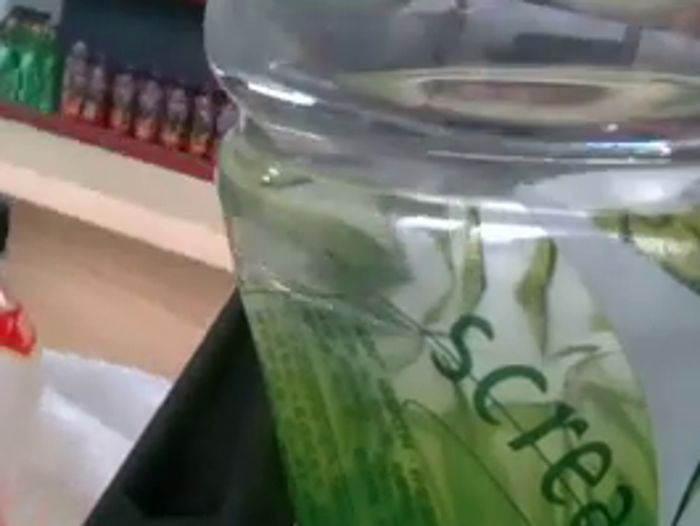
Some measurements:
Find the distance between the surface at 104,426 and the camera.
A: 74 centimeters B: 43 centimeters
B

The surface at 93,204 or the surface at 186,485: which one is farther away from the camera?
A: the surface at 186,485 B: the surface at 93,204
B

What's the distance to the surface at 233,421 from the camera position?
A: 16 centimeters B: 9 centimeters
B

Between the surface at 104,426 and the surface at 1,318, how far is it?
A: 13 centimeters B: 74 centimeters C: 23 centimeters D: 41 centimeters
A

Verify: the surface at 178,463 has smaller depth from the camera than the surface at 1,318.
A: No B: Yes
B

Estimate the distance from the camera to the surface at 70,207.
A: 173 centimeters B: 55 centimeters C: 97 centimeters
B

